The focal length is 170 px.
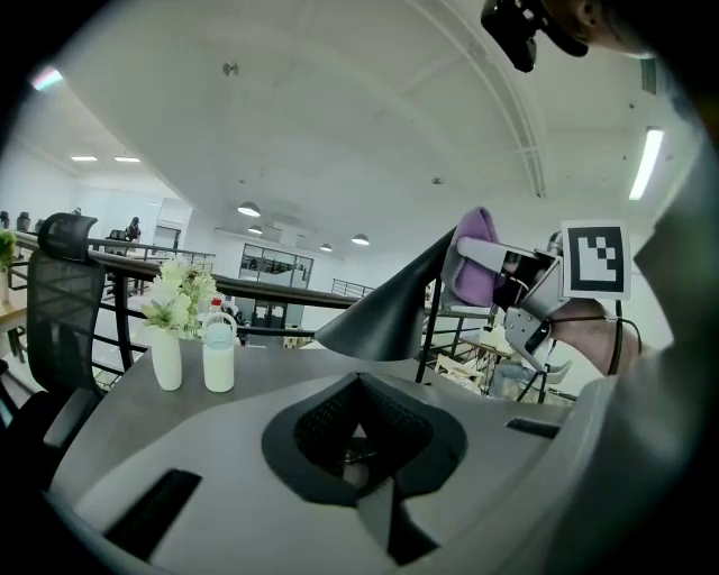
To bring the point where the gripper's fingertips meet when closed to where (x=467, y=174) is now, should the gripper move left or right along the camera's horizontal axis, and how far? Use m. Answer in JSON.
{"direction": "right", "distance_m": 2.037}

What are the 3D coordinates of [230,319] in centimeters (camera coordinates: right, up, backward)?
(-32.7, -8.5, -36.7)

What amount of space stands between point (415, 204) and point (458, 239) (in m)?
4.380

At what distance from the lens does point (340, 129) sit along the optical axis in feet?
6.782

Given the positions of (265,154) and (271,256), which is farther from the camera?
(271,256)

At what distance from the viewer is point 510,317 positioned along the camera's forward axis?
0.140m

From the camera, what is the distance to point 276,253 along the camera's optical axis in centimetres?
563.1

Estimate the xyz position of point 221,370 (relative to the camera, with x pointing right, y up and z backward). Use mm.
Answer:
(-349, -214, -335)

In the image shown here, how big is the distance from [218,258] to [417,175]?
253.58 inches

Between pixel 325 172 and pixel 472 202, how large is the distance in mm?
3242

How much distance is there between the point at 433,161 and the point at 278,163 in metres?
2.978

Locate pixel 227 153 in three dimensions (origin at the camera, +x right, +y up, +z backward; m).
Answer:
(-2.544, 2.586, -2.252)

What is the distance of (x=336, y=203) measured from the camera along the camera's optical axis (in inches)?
168.86

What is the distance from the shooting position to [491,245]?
0.154 metres

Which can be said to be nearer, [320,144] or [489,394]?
[489,394]

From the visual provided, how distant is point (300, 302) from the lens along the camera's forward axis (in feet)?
2.670

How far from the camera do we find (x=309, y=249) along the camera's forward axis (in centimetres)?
584.6

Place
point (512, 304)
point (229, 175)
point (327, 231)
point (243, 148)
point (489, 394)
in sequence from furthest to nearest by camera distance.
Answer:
point (327, 231) → point (229, 175) → point (243, 148) → point (489, 394) → point (512, 304)

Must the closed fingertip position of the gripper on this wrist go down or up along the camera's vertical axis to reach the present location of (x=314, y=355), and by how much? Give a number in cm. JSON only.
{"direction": "down", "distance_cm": 25.6}

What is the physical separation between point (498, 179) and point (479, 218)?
12.591ft

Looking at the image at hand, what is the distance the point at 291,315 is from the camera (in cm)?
601.7

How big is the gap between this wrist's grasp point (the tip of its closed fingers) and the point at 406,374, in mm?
713

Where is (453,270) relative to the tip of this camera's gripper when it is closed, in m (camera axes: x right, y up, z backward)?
(0.110, 0.074, -0.084)

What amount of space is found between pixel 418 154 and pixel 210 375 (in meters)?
3.505

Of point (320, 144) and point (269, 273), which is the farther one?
point (269, 273)

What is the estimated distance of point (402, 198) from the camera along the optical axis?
12.105ft

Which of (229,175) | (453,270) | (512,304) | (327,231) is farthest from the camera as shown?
(327,231)
